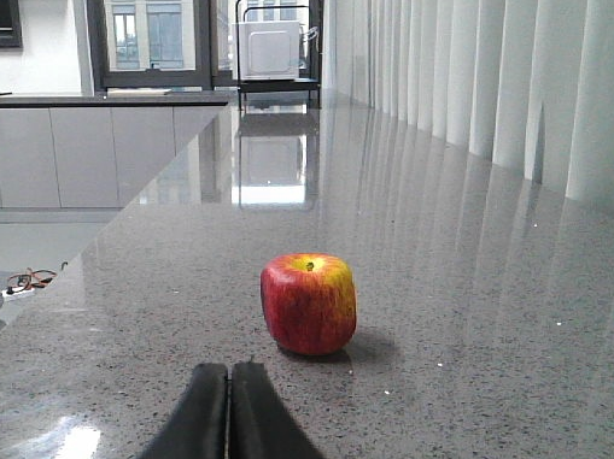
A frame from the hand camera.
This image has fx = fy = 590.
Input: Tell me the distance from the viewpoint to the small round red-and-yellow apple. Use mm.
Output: around 406 mm
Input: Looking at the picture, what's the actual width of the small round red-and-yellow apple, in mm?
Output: around 66 mm
